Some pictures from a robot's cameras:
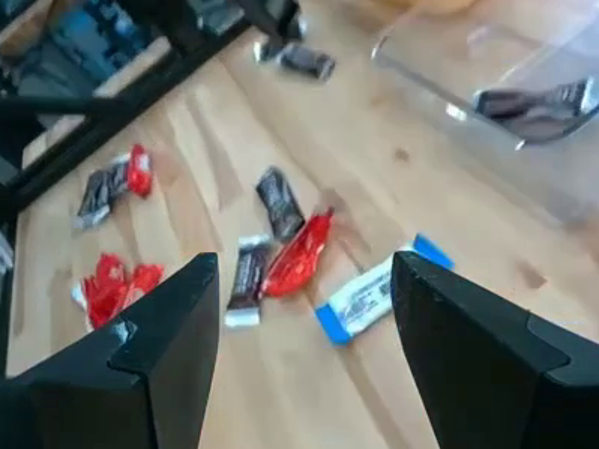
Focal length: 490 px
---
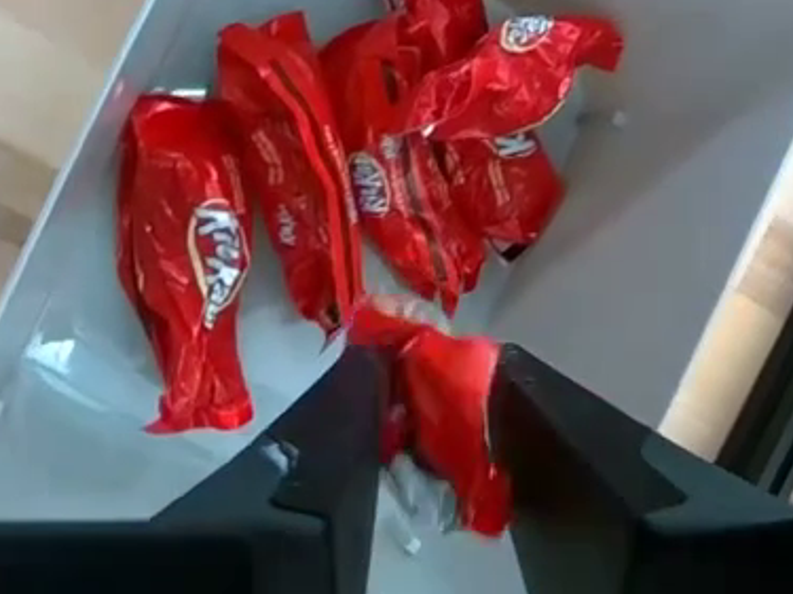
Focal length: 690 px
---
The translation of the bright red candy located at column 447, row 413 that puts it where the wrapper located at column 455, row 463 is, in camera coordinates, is 0.1 centimeters right, 0.7 centimeters down and 0.2 centimeters back.
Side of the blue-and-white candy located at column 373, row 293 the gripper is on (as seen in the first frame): left
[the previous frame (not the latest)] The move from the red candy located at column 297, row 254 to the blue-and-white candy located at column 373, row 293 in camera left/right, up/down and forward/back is 4.8 centimeters right, 2.1 centimeters down and 4.6 centimeters back.
